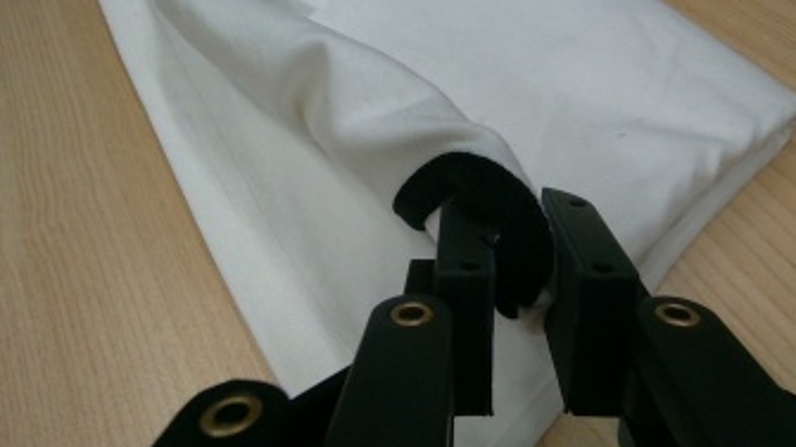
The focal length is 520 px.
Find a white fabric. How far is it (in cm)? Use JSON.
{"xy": [300, 105], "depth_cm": 16.2}
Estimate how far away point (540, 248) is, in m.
0.087
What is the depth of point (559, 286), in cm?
8.3
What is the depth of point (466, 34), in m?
0.195
